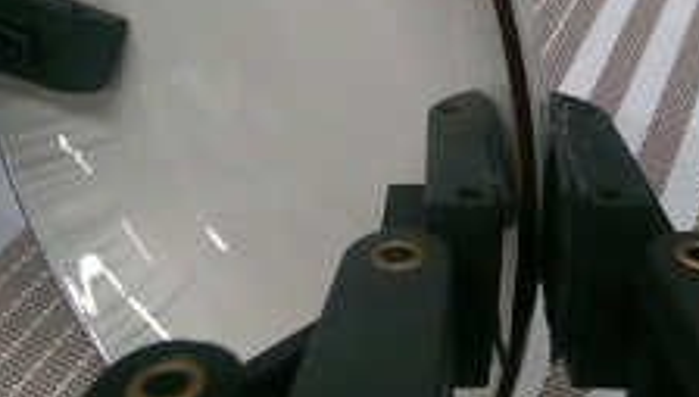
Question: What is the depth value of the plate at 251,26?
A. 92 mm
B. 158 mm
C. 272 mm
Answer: B

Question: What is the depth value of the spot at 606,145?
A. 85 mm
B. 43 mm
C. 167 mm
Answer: A

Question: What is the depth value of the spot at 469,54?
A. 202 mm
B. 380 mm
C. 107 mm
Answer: C

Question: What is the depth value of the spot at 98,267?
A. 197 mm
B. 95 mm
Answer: A

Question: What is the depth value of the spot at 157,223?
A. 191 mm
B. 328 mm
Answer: A

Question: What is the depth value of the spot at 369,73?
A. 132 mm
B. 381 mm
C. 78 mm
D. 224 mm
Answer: A

